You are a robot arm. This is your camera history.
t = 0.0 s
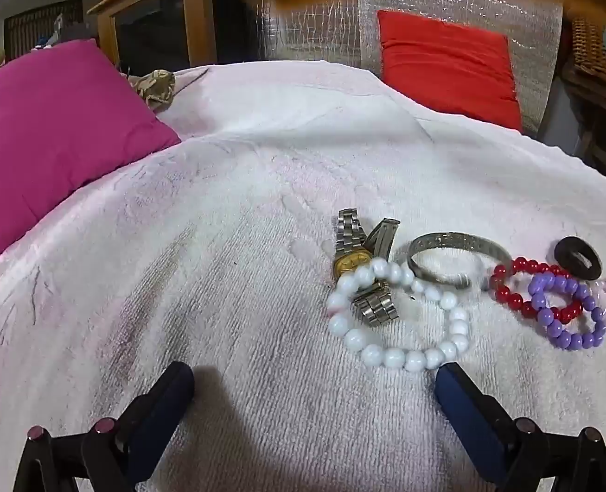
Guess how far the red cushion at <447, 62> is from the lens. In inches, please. around 23.2 inches
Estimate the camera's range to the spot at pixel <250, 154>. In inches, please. around 10.0 inches
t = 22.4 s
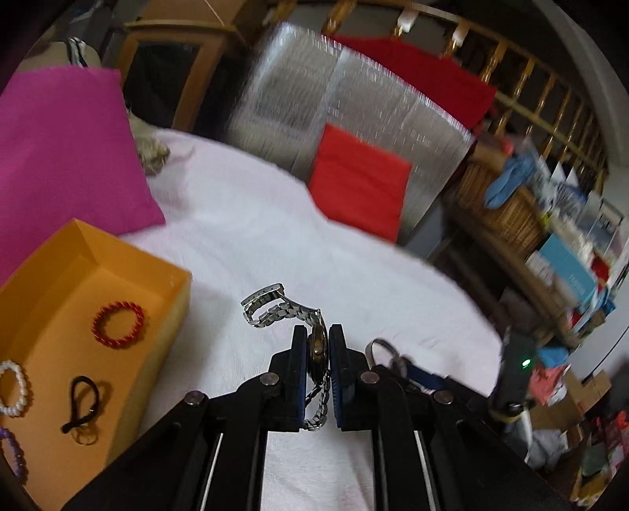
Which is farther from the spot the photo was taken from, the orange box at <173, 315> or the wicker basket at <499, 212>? the wicker basket
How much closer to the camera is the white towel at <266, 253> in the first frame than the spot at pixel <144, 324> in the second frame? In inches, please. 2.3 inches
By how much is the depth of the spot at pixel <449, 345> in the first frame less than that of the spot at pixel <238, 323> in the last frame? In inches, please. 6.7 inches
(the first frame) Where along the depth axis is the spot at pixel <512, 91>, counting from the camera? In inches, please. around 23.0 inches
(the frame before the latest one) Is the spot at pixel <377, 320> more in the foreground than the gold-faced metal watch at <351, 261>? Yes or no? yes
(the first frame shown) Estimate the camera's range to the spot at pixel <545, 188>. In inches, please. around 11.4 inches
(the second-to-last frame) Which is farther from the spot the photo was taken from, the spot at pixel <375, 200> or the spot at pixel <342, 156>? the spot at pixel <342, 156>
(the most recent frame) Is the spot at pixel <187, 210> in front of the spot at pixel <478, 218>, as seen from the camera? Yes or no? yes
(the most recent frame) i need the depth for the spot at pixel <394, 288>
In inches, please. around 21.1 inches
